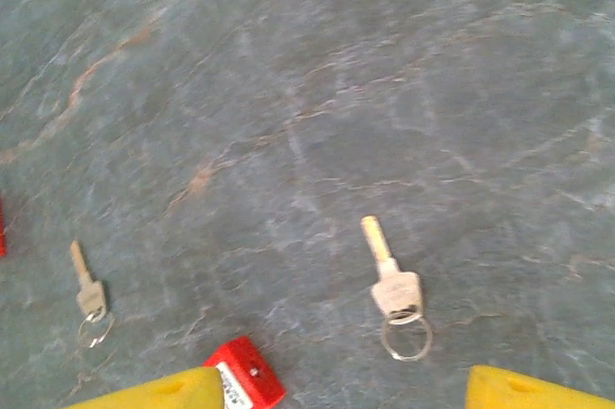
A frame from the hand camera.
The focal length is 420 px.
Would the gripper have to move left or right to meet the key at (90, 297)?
It's left for the key at (90, 297).

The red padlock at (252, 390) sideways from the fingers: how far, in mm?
Best guess: 44 mm left.

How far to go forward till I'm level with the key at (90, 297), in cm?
Around 14.3 cm forward.

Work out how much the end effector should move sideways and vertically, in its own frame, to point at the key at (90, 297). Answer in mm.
Move 158 mm left and 76 mm down.

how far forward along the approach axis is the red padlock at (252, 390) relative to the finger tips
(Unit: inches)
Approx. 3.0 in.

